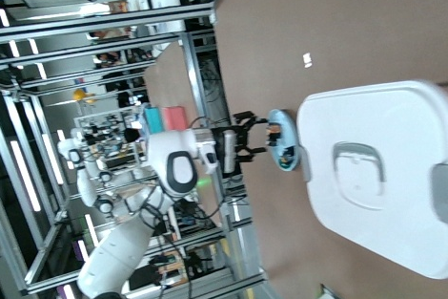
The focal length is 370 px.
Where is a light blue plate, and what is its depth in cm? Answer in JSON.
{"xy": [278, 117], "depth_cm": 106.1}
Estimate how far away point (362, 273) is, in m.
0.883
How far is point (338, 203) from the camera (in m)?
0.594
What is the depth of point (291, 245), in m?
1.275
